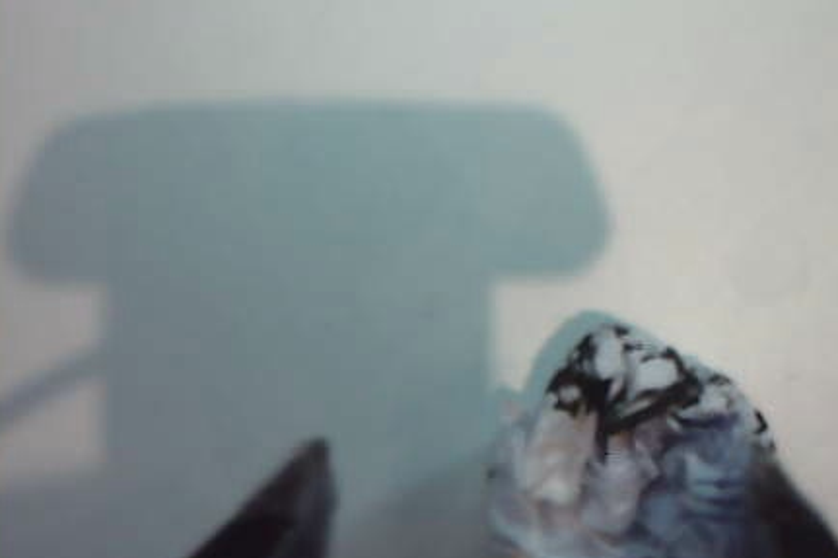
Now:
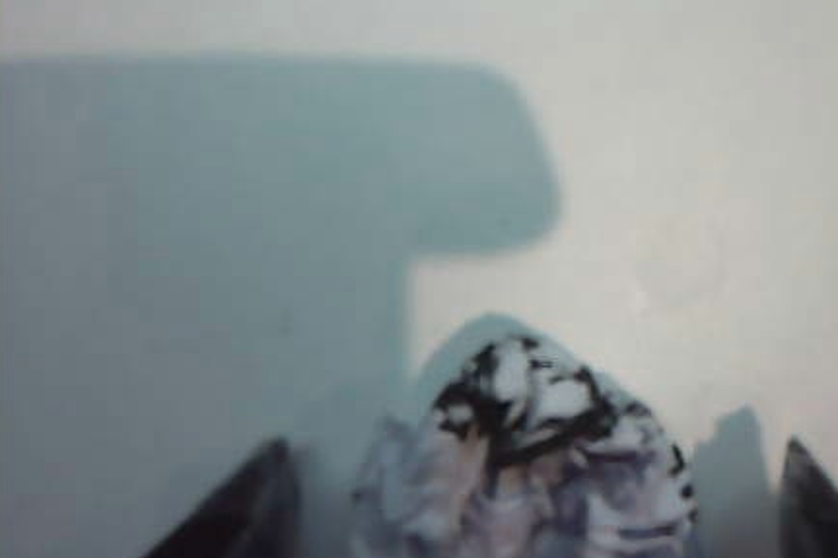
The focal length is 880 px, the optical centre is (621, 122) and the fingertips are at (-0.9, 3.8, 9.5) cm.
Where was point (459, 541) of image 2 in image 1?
[581, 503]
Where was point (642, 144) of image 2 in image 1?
[726, 166]
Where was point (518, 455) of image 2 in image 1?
[621, 424]
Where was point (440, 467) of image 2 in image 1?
[558, 441]
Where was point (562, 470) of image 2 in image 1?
[662, 437]
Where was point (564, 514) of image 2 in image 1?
[667, 473]
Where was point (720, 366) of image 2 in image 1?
[806, 354]
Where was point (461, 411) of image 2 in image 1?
[571, 391]
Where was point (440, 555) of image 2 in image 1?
[565, 517]
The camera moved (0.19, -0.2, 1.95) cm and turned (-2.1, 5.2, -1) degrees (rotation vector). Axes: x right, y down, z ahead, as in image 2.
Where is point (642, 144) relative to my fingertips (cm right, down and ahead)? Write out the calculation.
Same point in image 1: (726, 166)
Lens distortion: small
Corrected for the turn = (726, 166) rotated by (2.1, -5.2, 1) degrees = (645, 135)
Shift in y = 135 - 144 = -9 px, too small to triangulate
Estimated depth ≈ 12.1 cm
Right of the camera = (x - centre x) · depth / focal length = (642 - 621) · 12.1 / 880 = 0.3 cm
Down from the camera = (y - centre y) · depth / focal length = (144 - 122) · 12.1 / 880 = 0.3 cm
Offset = (right, down, depth) - fingertips = (0.3, 0.3, 12.1) - (-0.9, 3.8, 9.5) = (1.2, -3.5, 2.6) cm
If I closed now, would that point be between the fingertips? no
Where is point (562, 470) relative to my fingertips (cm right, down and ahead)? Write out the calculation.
Same point in image 1: (662, 437)
Lens distortion: small
Corrected for the turn = (662, 437) rotated by (2.1, -5.2, 1) degrees = (577, 401)
Shift in y = 401 - 470 = -69 px
Pixels from centre = 401 - 122 = 279 px
Depth = (focal length · move down - pixels from centre · move ahead) / shift = (880 · (-0.2) - 279 · 1.95) / (-69) = (-176 - 544.05) / (-69) = -720.05 / (-69) = 10.4 cm
Right of the camera = (x - centre x) · depth / focal length = (562 - 621) · 10.4 / 880 = -0.7 cm
Down from the camera = (y - centre y) · depth / focal length = (470 - 122) · 10.4 / 880 = 4.1 cm
Offset = (right, down, depth) - fingertips = (-0.7, 4.1, 10.4) - (-0.9, 3.8, 9.5) = (0.2, 0.3, 0.9) cm
If I closed now, would that point be between the fingertips? maybe
